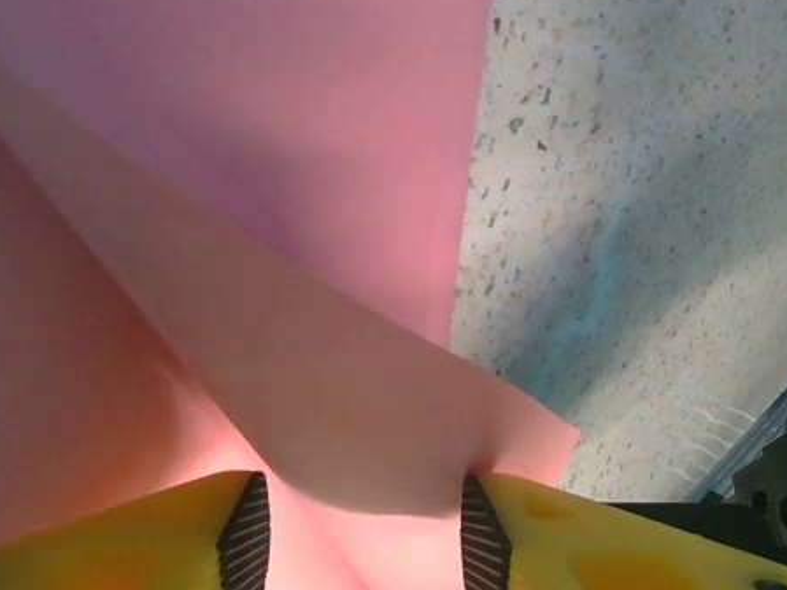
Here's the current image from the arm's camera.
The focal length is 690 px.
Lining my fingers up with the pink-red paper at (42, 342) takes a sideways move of 36 mm to the left.
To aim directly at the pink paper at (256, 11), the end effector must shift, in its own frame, up.
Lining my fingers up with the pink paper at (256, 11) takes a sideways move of 13 mm to the left.
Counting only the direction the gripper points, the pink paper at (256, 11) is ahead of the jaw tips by 16 mm.
